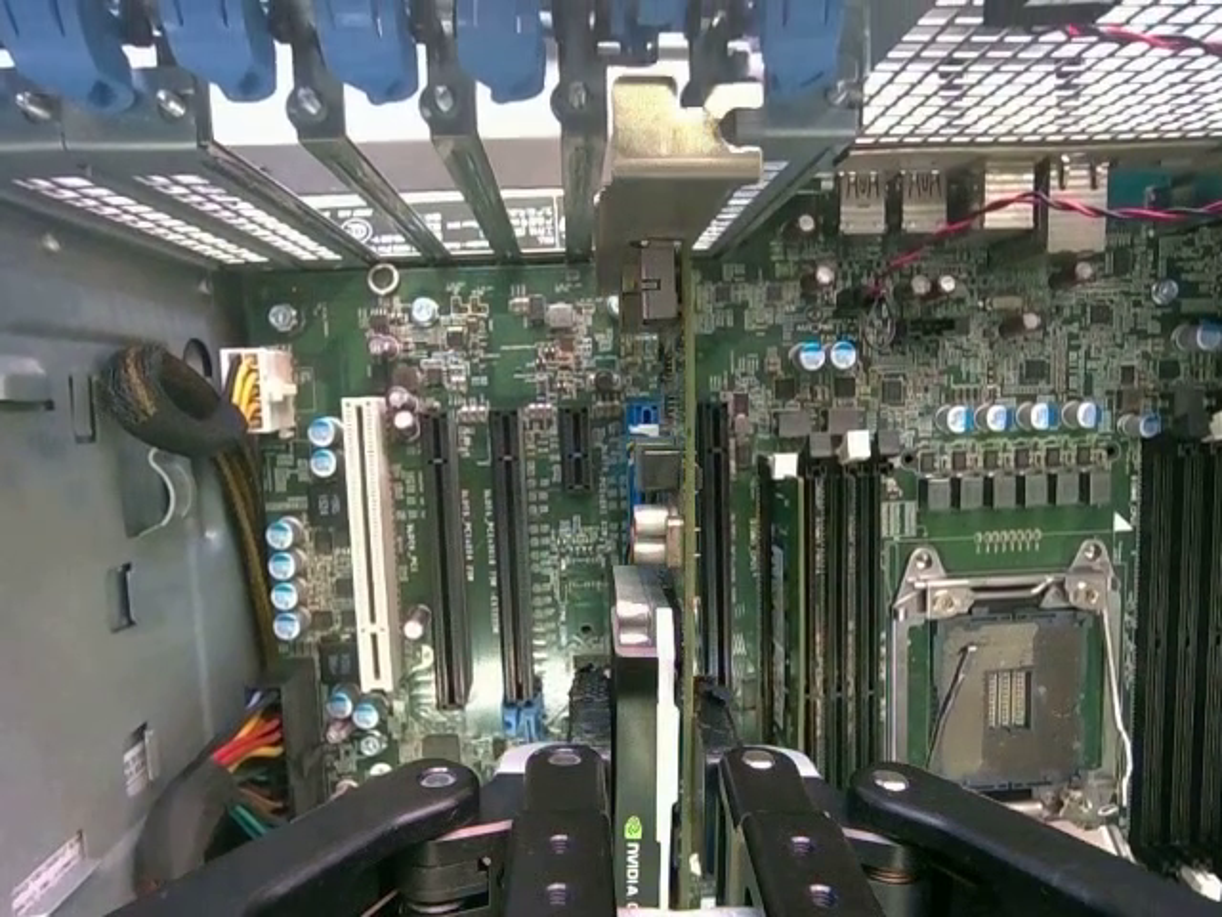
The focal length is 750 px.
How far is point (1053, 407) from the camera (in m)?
0.228
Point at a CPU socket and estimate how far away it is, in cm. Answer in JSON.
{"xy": [1003, 679], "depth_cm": 23.9}
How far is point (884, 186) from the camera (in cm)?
21.1
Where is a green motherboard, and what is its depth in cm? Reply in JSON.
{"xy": [516, 344], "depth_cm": 22.5}
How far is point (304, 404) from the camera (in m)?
0.223
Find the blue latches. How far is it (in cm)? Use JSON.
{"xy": [363, 39], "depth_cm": 10.0}
